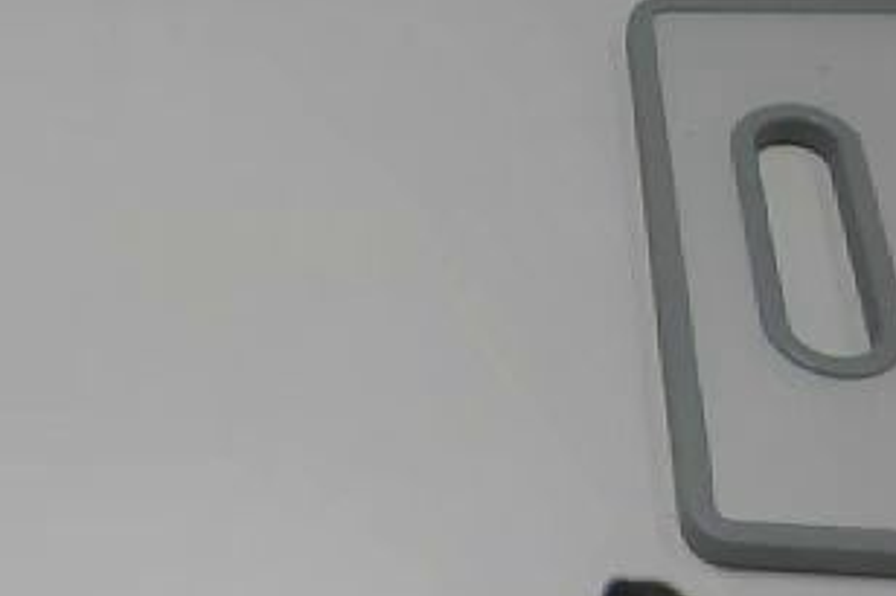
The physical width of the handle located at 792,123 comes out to 0.04 m.
